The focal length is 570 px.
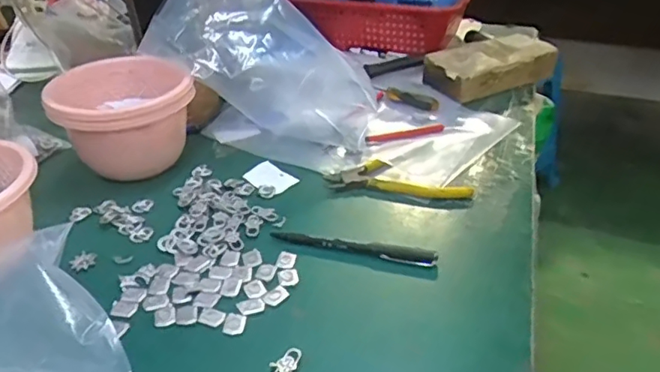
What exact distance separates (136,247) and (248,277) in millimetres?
117

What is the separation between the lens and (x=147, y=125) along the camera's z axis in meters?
0.580

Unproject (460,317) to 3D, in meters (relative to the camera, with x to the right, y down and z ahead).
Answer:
(0.105, 0.106, 0.455)

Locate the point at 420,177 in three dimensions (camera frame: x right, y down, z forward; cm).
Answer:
(9.9, -0.9, 61.8)

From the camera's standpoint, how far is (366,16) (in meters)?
0.903

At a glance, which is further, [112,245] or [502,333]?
[112,245]

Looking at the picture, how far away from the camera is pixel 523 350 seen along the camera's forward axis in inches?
16.24

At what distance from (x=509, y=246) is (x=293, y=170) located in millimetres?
251

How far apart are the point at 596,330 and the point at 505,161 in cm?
111.1

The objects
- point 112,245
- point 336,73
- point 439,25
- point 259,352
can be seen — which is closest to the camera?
point 259,352

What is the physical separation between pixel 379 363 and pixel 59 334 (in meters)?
0.224

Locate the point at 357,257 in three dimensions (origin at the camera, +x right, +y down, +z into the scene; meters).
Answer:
(0.024, 0.064, 0.505)

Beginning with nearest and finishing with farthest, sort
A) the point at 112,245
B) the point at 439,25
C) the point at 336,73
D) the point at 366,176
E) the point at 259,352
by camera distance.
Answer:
the point at 259,352
the point at 112,245
the point at 366,176
the point at 336,73
the point at 439,25

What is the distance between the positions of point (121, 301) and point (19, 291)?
0.083 meters

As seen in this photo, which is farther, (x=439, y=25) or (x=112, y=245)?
(x=439, y=25)

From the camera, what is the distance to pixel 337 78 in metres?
0.696

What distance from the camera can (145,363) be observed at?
1.333 feet

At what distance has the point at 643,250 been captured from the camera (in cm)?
192.2

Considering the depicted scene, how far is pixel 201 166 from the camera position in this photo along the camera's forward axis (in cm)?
63.8

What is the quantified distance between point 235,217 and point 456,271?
0.217 meters

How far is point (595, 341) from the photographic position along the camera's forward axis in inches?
59.37

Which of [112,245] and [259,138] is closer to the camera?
[112,245]

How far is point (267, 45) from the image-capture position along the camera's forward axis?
0.633m
